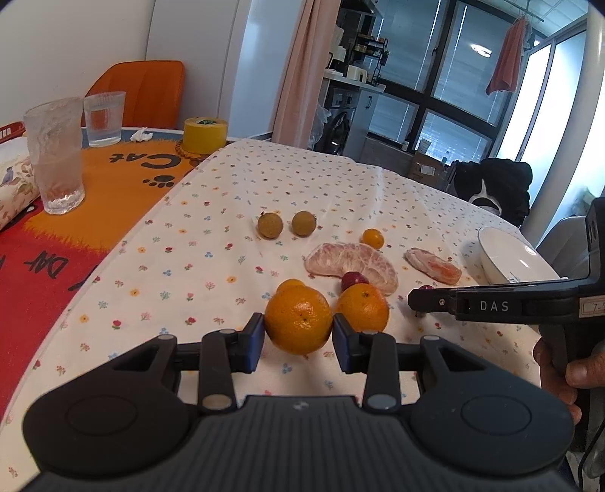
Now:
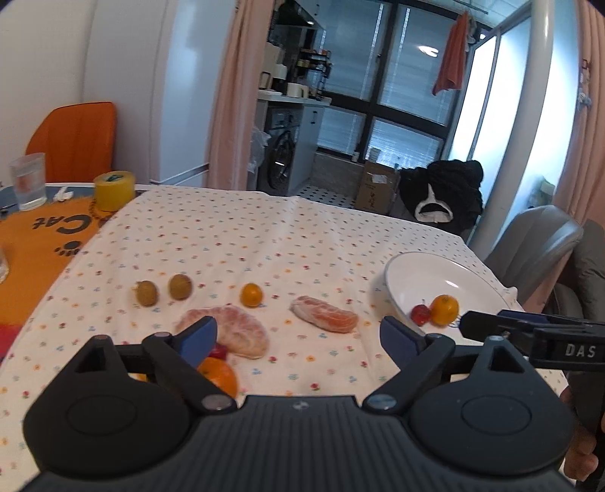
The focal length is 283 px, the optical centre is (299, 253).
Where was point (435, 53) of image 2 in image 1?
[488, 54]
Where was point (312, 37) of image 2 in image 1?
[370, 24]
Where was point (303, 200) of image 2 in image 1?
[386, 171]
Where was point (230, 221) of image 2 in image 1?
[328, 177]
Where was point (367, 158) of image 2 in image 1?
[416, 148]
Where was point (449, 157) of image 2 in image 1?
[498, 157]
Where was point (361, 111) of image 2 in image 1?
[414, 101]
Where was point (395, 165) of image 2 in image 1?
[443, 159]
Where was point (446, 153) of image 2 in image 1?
[494, 153]
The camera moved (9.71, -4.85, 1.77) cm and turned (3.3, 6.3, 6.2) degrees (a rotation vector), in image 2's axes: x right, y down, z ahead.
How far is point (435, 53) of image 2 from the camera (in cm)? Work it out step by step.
Match in image 1: (488, 54)
Lens distortion: too large to triangulate
Depth: about 196.0 cm
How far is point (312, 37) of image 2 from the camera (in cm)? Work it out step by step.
Match in image 1: (370, 24)
Lens distortion: too large to triangulate
Depth: about 224.8 cm
